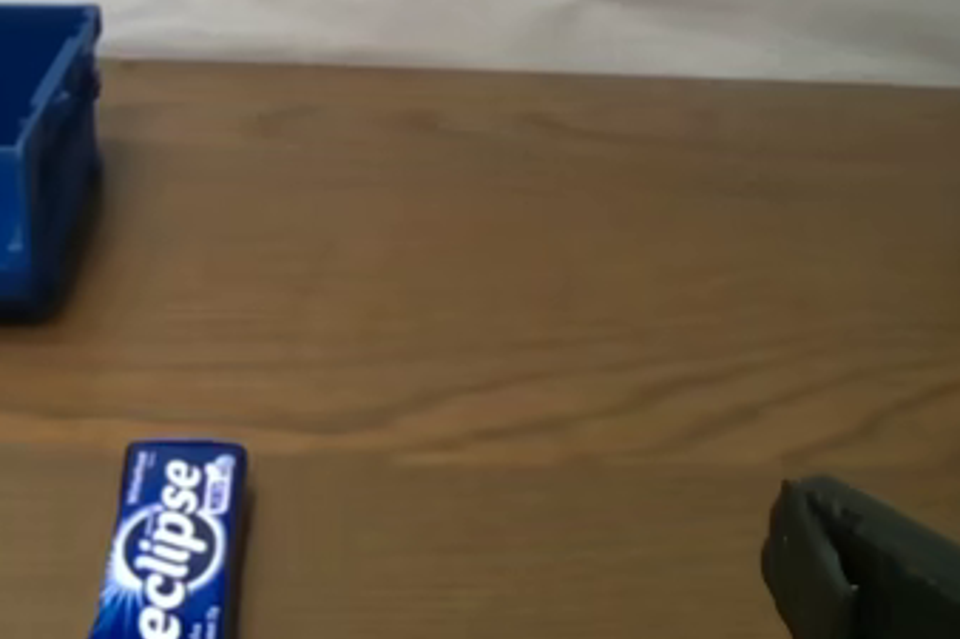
Gust hitting the blue pack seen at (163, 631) on its centre-facing side: would it move left or right in the photo?
left

Reading the photo left to right like a line of English text, do you come to the blue pack after or before the photo's centre?
before

